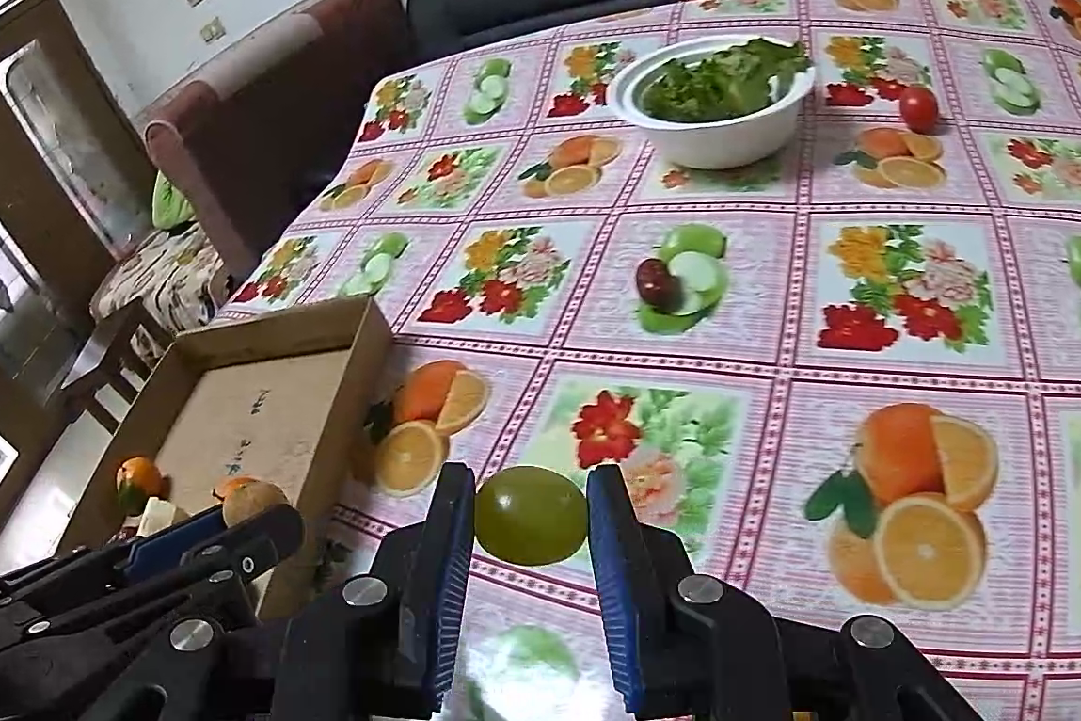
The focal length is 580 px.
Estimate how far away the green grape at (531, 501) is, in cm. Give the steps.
Real size ≈ 2.1 cm
Opposite edges: (531, 466), (531, 566)
Size in pixels = 566 - 466 = 100 px
Distance from the camera = focal length * real size / size in pixels = 580 * 2.1 / 100 = 12.2 cm
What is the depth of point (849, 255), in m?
0.278
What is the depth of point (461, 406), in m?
0.308
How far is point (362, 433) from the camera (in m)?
0.320
